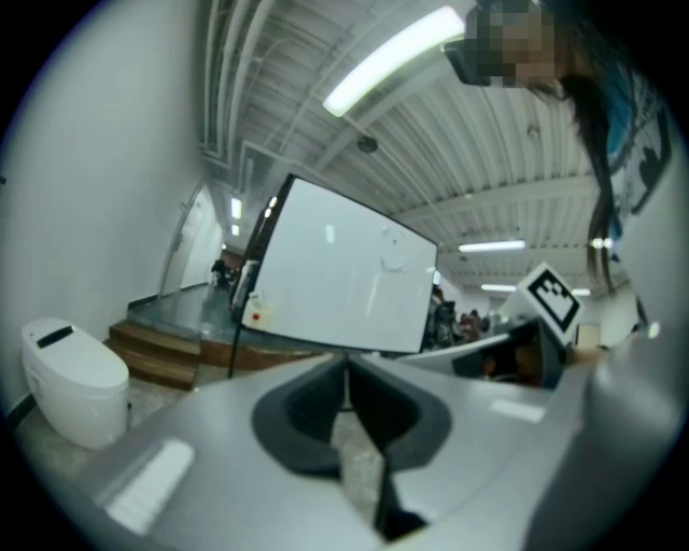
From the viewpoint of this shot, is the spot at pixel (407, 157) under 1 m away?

No.

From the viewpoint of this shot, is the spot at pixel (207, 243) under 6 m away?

Yes.

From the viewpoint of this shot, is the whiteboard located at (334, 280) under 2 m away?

Yes.

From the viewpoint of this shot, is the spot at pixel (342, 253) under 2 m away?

Yes.

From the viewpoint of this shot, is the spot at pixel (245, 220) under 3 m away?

No.

